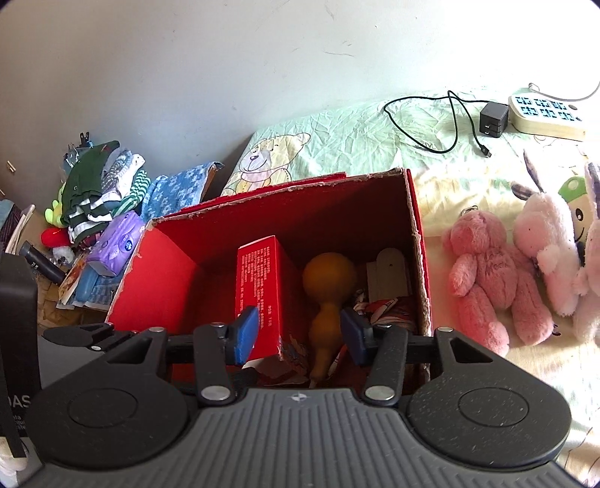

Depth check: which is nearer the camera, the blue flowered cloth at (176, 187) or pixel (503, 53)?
pixel (503, 53)
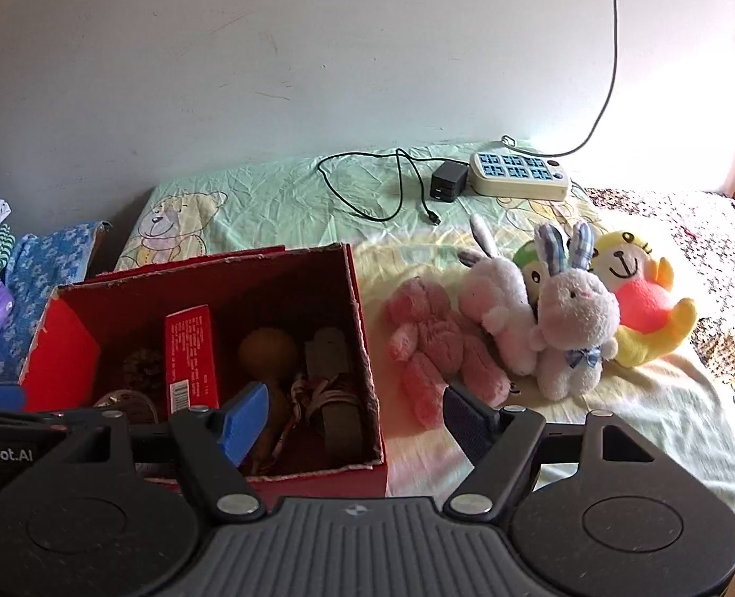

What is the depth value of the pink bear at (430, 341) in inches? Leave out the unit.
13.6
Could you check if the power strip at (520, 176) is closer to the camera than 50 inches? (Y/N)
Y
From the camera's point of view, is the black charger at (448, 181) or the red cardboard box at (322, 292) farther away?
black charger
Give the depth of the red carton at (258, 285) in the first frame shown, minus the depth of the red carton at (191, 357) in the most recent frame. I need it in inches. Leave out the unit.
-2.8
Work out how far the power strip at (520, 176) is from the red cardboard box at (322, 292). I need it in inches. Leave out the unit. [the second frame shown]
14.6
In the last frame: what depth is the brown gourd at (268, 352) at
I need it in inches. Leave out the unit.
13.3
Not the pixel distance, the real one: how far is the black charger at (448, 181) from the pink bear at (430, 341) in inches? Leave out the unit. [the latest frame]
10.9
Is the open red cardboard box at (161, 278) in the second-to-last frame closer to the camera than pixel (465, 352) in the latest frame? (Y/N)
Y
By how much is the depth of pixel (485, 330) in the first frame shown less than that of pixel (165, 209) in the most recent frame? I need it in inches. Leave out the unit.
15.1
